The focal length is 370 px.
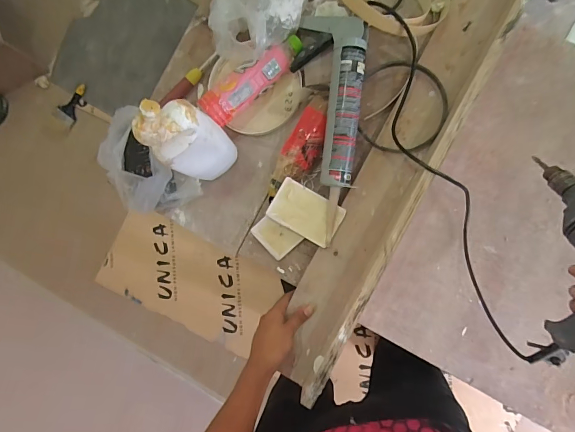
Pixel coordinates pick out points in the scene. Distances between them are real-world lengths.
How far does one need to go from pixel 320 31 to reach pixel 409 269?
436 mm

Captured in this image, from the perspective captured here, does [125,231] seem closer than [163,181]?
No

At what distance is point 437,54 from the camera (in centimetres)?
64.6

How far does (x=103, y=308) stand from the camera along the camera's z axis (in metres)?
1.569

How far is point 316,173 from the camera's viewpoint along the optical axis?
2.215 feet

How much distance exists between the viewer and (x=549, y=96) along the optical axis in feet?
2.100

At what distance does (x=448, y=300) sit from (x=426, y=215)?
0.504 ft

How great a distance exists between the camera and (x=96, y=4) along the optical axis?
5.023ft

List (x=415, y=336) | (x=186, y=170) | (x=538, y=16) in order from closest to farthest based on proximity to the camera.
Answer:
1. (x=186, y=170)
2. (x=415, y=336)
3. (x=538, y=16)

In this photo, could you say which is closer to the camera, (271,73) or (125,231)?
(271,73)

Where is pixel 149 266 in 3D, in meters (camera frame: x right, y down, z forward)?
(-0.565, 0.208, 1.504)

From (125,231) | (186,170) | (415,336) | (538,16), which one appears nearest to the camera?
(186,170)

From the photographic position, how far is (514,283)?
0.635 m

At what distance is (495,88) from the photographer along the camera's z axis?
64.2 cm

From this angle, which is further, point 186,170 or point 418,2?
point 418,2

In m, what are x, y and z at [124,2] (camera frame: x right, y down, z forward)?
(-0.681, -0.887, 1.533)

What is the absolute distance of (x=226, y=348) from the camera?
1469mm

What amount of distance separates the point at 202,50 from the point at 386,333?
0.638 meters

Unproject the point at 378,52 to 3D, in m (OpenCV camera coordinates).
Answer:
(0.164, -0.293, 0.662)

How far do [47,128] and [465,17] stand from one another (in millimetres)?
1676

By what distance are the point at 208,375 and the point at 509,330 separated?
3.892ft

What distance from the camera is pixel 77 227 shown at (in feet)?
5.425

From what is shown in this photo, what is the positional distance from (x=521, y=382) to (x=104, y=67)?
1771mm
